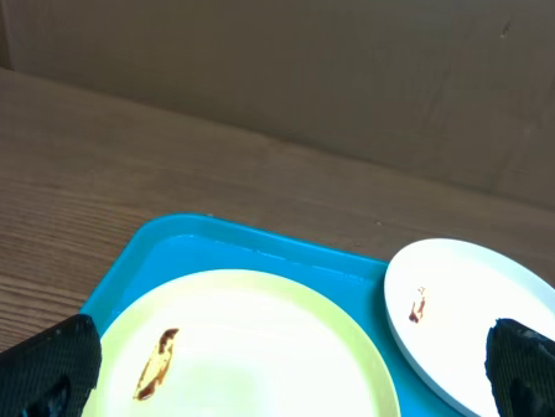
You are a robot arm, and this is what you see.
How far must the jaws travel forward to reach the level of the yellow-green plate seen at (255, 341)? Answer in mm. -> 140 mm
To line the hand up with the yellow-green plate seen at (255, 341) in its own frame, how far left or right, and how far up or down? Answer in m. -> 0.027 m left and 0.147 m down
